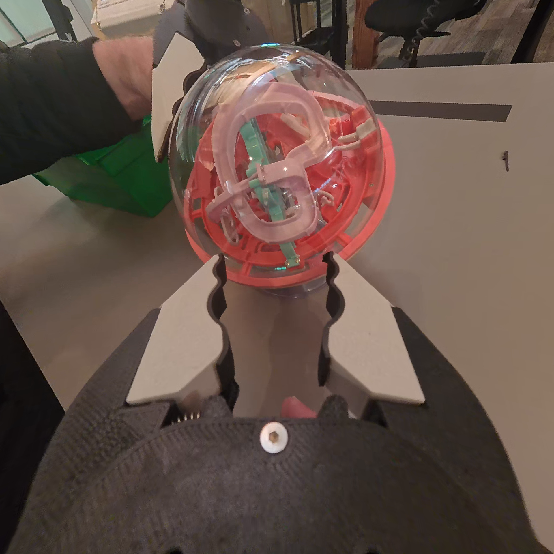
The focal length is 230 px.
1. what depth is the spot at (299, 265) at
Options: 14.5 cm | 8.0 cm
14.5 cm
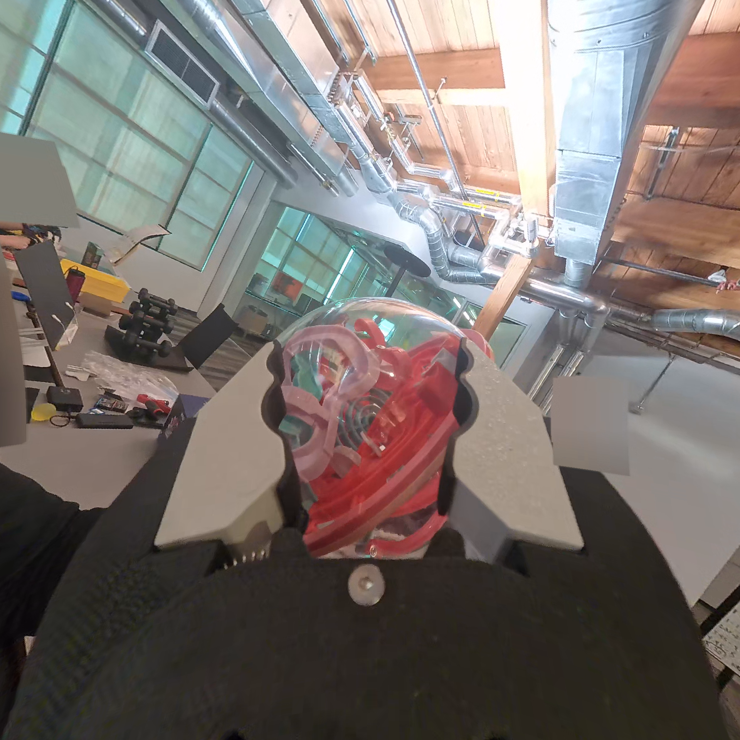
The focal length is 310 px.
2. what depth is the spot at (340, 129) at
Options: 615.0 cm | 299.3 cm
299.3 cm
